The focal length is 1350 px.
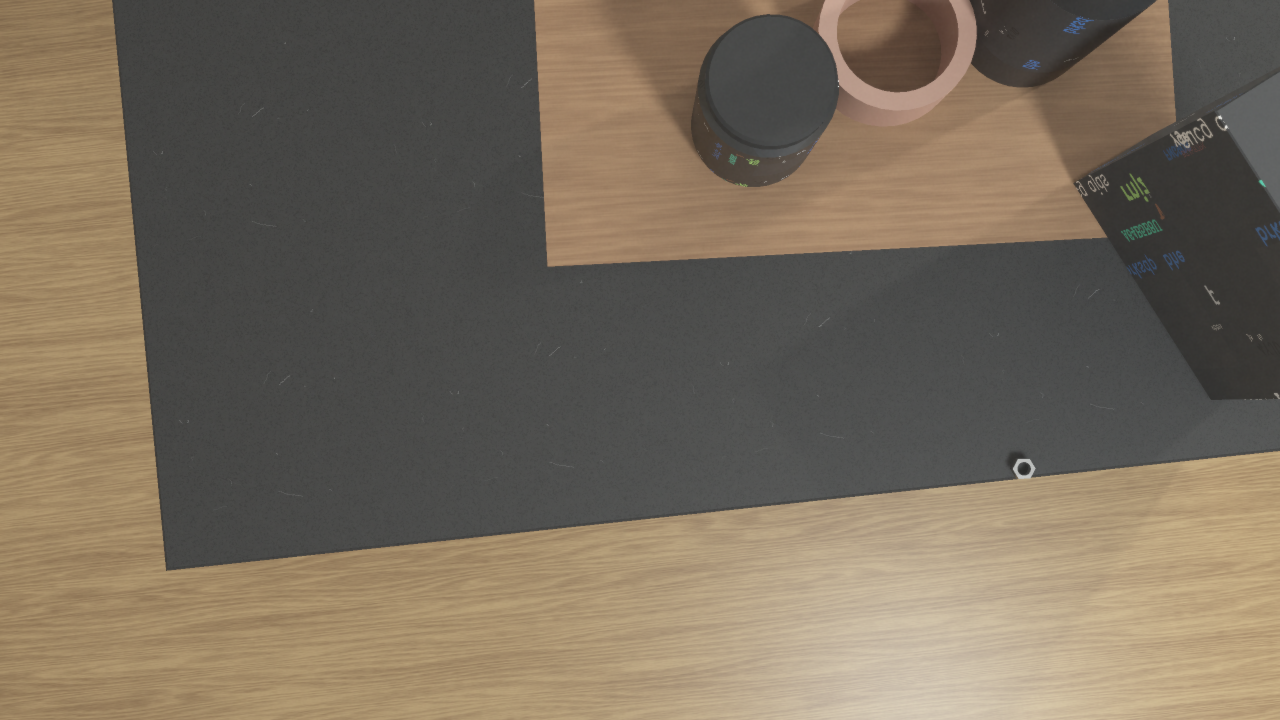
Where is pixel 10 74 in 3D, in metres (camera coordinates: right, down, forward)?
(-0.836, -0.379, 1.786)

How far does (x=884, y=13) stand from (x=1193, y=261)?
257 mm

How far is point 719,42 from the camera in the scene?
75.6 cm

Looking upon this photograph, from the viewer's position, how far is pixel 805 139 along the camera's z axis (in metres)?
0.77

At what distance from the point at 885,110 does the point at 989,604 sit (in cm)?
108.2

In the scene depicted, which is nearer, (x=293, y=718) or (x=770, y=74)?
(x=770, y=74)

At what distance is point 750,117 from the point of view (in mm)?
754

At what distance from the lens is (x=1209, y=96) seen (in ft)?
2.91

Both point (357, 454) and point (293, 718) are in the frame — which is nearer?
point (357, 454)

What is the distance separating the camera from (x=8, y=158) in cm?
178.3

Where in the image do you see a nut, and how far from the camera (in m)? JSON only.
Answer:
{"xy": [1029, 471], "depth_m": 0.873}

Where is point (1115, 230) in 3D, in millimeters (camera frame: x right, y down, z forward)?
(305, -83, 863)

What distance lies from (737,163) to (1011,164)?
201mm

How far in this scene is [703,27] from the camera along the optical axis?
88.7 centimetres

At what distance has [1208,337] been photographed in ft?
2.71

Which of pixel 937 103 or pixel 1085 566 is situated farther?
pixel 1085 566

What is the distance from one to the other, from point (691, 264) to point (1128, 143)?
0.979ft

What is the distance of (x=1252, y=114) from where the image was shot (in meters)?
0.67
